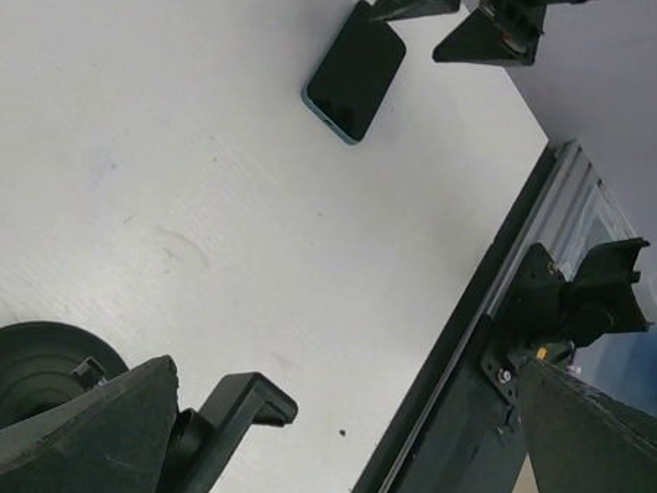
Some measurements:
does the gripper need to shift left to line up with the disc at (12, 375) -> Yes.
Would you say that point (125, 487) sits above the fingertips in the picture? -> No.
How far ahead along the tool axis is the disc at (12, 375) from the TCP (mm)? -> About 90 mm, forward only.
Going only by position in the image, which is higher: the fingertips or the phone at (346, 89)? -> In the image, the phone at (346, 89) appears higher than the fingertips.
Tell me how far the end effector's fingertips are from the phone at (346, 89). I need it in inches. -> Around 17.2 in, I'd say.
